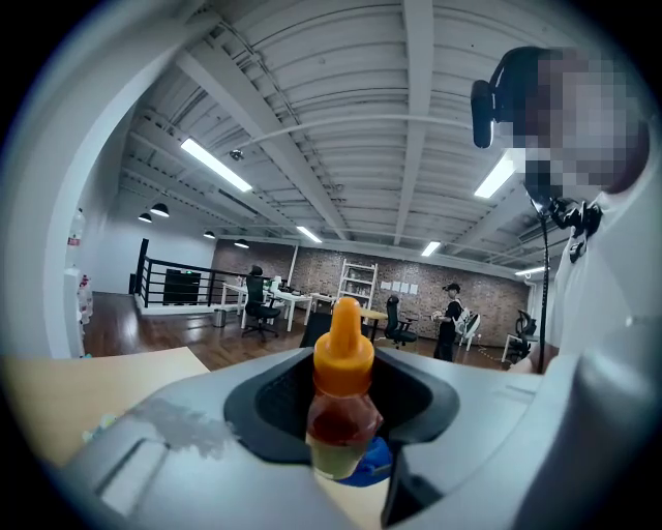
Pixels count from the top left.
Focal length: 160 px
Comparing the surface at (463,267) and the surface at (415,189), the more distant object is the surface at (463,267).
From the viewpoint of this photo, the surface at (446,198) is 2.24 meters away.
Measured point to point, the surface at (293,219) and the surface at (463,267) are 5.69 meters apart.
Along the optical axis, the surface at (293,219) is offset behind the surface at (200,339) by 3.05 meters.
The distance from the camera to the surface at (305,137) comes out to 1.68 meters.
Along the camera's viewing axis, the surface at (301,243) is 5.35 meters out.
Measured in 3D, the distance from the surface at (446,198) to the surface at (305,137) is 2.43 meters.
